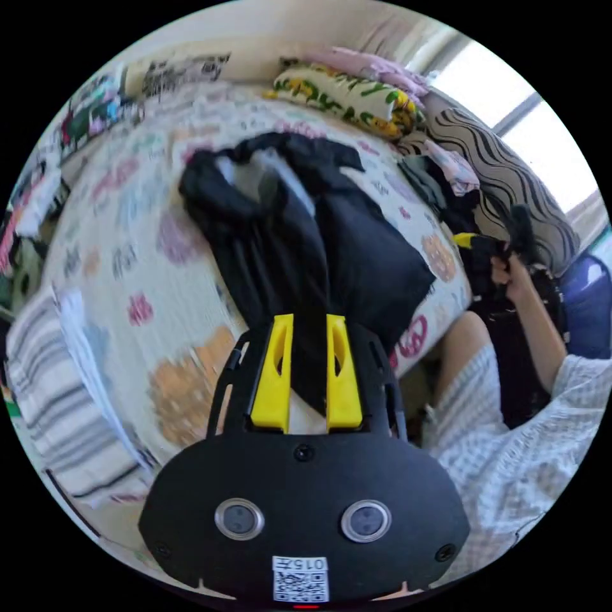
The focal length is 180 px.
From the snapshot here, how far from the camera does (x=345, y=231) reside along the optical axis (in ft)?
0.952

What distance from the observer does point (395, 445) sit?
44mm

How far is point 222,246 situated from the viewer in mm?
236

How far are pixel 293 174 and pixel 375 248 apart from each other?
0.252 m

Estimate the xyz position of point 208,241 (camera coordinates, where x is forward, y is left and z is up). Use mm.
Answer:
(242, 159, 110)

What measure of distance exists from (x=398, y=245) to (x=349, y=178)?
8.18 inches

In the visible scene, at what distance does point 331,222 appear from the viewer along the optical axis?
0.295m

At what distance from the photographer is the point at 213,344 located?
212 mm

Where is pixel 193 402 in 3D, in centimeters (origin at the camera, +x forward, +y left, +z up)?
(18.5, 15.0, -11.8)

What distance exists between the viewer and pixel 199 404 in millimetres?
186

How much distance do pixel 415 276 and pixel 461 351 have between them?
0.229m

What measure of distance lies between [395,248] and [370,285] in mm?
122

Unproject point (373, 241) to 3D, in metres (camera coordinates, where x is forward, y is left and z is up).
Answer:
(0.306, -0.119, 0.129)

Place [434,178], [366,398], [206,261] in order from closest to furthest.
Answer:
[366,398], [206,261], [434,178]

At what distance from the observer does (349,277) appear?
0.275m

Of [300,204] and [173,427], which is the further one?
[300,204]

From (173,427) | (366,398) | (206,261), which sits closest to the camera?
(366,398)

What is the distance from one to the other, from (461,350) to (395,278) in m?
0.269

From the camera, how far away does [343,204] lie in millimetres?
319

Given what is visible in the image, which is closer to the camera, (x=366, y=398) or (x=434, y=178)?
(x=366, y=398)

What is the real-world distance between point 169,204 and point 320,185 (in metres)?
0.309

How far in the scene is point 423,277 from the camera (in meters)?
0.329

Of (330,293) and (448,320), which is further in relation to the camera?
(448,320)
